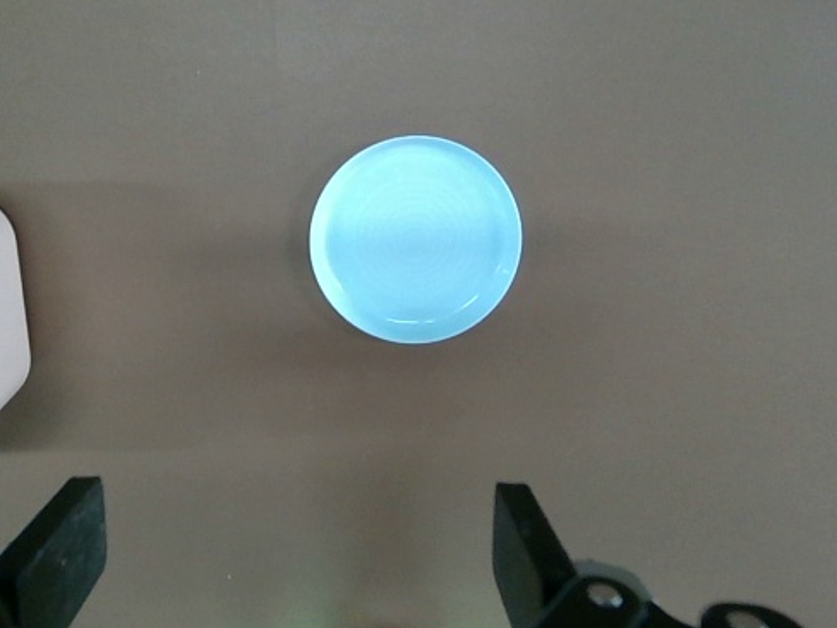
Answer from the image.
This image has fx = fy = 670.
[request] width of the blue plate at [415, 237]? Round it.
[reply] ~18 centimeters
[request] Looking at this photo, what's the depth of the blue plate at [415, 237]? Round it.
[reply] ~59 centimeters
